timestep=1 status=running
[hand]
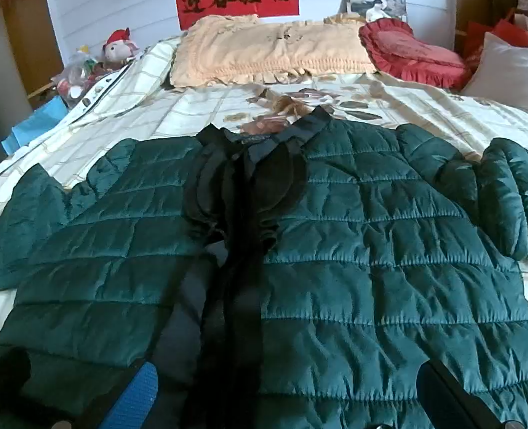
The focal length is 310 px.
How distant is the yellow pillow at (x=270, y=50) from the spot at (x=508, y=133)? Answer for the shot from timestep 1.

28.6 inches

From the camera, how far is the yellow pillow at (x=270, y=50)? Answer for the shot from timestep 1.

35.3 inches

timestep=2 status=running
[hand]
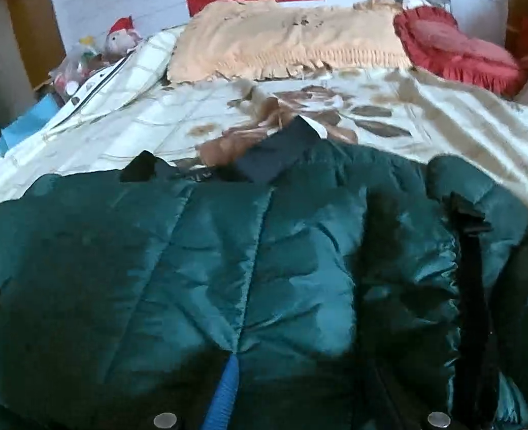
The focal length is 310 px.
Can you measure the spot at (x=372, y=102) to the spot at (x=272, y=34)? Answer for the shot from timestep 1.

23.6 inches

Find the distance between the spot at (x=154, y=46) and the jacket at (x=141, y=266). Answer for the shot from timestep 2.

37.7 inches

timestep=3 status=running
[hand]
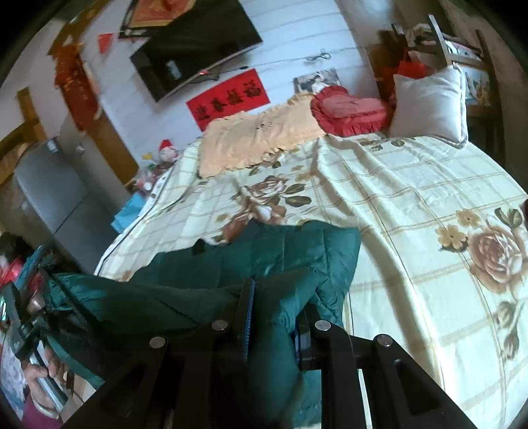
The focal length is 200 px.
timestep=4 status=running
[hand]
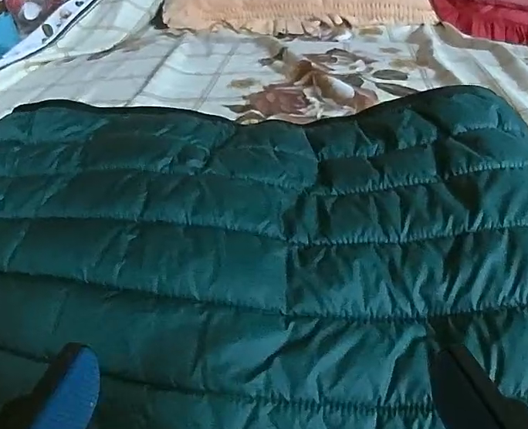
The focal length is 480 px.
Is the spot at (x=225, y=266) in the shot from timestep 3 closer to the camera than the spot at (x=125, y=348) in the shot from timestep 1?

no

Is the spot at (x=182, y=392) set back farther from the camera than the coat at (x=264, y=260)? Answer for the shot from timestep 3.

no

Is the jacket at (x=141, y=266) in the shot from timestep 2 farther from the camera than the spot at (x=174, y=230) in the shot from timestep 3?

no

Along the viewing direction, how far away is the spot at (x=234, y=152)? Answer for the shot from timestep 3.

36.3 inches

